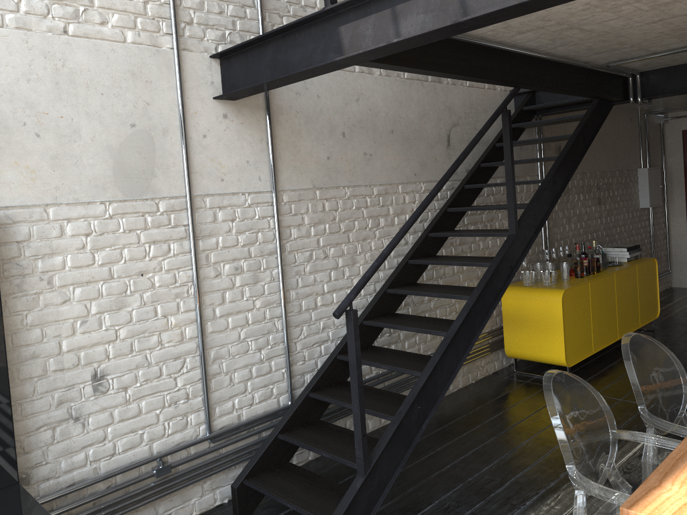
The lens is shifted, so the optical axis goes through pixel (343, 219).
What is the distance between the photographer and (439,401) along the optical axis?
318cm

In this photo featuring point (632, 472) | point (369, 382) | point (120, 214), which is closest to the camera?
point (120, 214)

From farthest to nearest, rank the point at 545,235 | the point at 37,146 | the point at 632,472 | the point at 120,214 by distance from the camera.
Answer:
1. the point at 545,235
2. the point at 632,472
3. the point at 120,214
4. the point at 37,146

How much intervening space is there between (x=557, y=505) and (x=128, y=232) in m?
2.59

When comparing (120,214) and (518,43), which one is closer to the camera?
(120,214)

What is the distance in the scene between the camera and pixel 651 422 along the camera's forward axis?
94.6 inches

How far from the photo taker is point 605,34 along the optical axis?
3415 millimetres

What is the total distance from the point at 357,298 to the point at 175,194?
1529mm

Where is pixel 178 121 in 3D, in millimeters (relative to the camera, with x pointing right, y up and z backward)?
(-880, 520, -3171)

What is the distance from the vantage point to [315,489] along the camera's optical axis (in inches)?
118

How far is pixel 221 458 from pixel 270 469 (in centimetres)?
28

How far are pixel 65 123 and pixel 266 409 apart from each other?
6.38 feet

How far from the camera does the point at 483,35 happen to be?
3238 millimetres

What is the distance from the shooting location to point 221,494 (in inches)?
130

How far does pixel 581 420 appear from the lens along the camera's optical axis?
2169mm

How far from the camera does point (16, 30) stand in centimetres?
263

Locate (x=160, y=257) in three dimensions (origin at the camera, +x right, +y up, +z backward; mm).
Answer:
(-952, -203, -3090)

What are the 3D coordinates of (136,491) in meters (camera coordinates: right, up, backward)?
(-1.02, -1.35, -2.93)

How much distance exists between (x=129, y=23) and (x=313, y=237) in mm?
1648

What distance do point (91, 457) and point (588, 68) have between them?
4008 mm

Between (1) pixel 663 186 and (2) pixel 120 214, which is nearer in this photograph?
(2) pixel 120 214

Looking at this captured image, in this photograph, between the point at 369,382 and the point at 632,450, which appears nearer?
the point at 632,450

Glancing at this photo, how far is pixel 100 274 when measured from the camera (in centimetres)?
287
